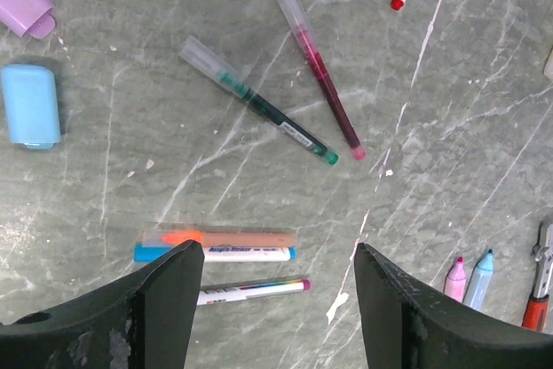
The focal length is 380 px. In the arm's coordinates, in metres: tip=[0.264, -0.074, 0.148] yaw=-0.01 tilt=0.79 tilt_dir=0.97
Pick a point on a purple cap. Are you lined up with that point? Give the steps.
Purple cap: at (21, 6)
Going straight down, the gripper lands at: (188, 184)
Gap right in the image ≈ -0.081 m
Gap up in the image ≈ 0.101 m
Image right, in the arm's axes = (cos(yaw), sin(yaw)) = (cos(-0.01), sin(-0.01)) = (1.000, -0.010)
Image up, in the arm's axes = (-sin(yaw), cos(yaw)) = (0.010, 1.000)
Move = gap right * image right + gap up * image up = -0.081 * (1.000, -0.010) + 0.101 * (0.010, 1.000) = (-0.080, 0.102) m
Target = tip + move = (0.264, -0.074) + (-0.080, 0.102) = (0.184, 0.028) m
Length of the move = sqrt((-0.080)^2 + 0.102^2) = 0.130 m
Lined up (within 0.02 m)? 0.130 >= 0.02, so no
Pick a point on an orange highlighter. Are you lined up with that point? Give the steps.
Orange highlighter: at (157, 237)
Going straight down, the gripper lands at: (188, 184)
Gap right in the image ≈ -0.025 m
Gap up in the image ≈ -0.033 m
Image right, in the arm's axes = (cos(yaw), sin(yaw)) = (cos(-0.01), sin(-0.01)) = (1.000, -0.010)
Image up, in the arm's axes = (-sin(yaw), cos(yaw)) = (0.010, 1.000)
Move = gap right * image right + gap up * image up = -0.025 * (1.000, -0.010) + (-0.033) * (0.010, 1.000) = (-0.025, -0.033) m
Target = tip + move = (0.264, -0.074) + (-0.025, -0.033) = (0.239, -0.107) m
Length of the move = sqrt((-0.025)^2 + (-0.033)^2) = 0.041 m
Lined up (within 0.02 m)? 0.041 >= 0.02, so no
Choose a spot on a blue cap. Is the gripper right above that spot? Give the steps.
Blue cap: at (29, 90)
Going straight down, the gripper lands at: (188, 184)
Gap right in the image ≈ -0.084 m
Gap up in the image ≈ 0.061 m
Image right, in the arm's axes = (cos(yaw), sin(yaw)) = (cos(-0.01), sin(-0.01)) = (1.000, -0.010)
Image up, in the arm's axes = (-sin(yaw), cos(yaw)) = (0.010, 1.000)
Move = gap right * image right + gap up * image up = -0.084 * (1.000, -0.010) + 0.061 * (0.010, 1.000) = (-0.083, 0.062) m
Target = tip + move = (0.264, -0.074) + (-0.083, 0.062) = (0.181, -0.012) m
Length of the move = sqrt((-0.083)^2 + 0.062^2) = 0.104 m
Lined up (within 0.02 m)? 0.104 >= 0.02, so no
